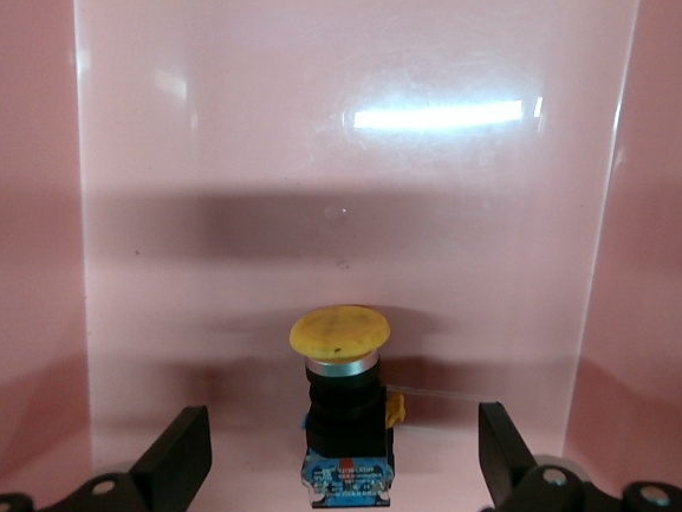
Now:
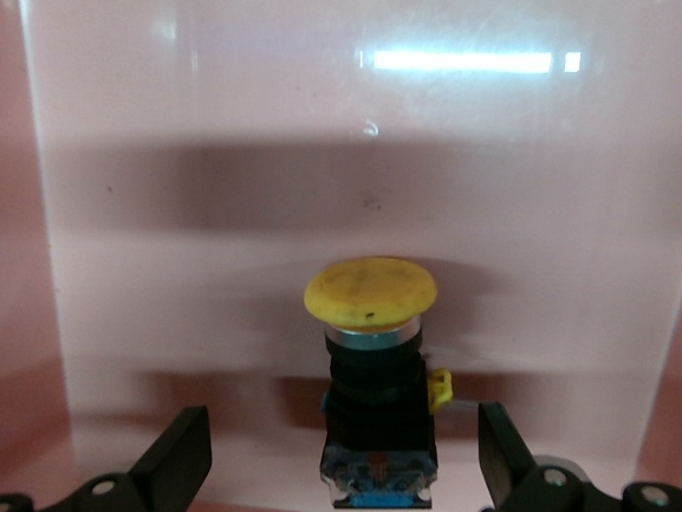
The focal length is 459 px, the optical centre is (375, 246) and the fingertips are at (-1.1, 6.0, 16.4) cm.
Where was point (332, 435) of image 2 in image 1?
[310, 446]
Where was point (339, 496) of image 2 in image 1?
[316, 497]
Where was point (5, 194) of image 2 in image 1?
[55, 233]
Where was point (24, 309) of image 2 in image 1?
[61, 325]
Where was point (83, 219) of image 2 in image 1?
[110, 254]
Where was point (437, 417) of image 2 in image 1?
[395, 430]
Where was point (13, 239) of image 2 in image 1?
[58, 267]
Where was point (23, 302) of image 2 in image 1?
[61, 319]
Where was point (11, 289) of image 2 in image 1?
[54, 308]
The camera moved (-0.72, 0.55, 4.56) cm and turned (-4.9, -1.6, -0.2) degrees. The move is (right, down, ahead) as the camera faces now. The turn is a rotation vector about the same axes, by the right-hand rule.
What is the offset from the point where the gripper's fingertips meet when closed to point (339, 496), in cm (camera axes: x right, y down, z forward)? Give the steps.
Match in image 1: (316, 497)
Lens distortion: small
Corrected for the turn = (316, 497) rotated by (4.9, 1.6, 0.2) degrees = (330, 447)
Disparity in y = 447 - 496 = -49 px
Pixels from centre = 447 - 246 = 201 px
Depth = (focal length * move down - pixels from centre * move ahead) / disparity = (459 * 0.55 - 201 * 4.56) / (-49) = (252.45 - 916.56) / (-49) = -664.11 / (-49) = 13.6 cm
Right of the camera = (x - centre x) * depth / focal length = (339 - 375) * 13.6 / 459 = -1.1 cm
Down from the camera = (y - centre y) * depth / focal length = (496 - 246) * 13.6 / 459 = 7.4 cm
Offset = (right, down, depth) - fingertips = (-1.1, 7.4, 13.6) - (-1.1, 6.0, 16.4) = (0.0, 1.4, -2.8) cm
Between the fingers? maybe
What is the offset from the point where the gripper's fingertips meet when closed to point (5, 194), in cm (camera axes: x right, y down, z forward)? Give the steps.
Match in image 1: (55, 233)
Lens distortion: small
Corrected for the turn = (55, 233) rotated by (4.9, 1.6, 0.2) degrees = (72, 193)
Disparity in x = 72 - 5 = 67 px
Pixels from centre = 72 - 375 = -303 px
Depth = (focal length * move right - pixels from centre * move ahead) / disparity = (459 * (-0.72) - (-303) * 4.56) / 67 = (-330.48 - (-1381.68)) / 67 = 1051.2 / 67 = 15.7 cm
Right of the camera = (x - centre x) * depth / focal length = (5 - 375) * 15.7 / 459 = -12.7 cm
Down from the camera = (y - centre y) * depth / focal length = (194 - 246) * 15.7 / 459 = -1.8 cm
Offset = (right, down, depth) - fingertips = (-12.7, -1.8, 15.7) - (-1.1, 6.0, 16.4) = (-11.6, -7.8, -0.7) cm
Between the fingers? no
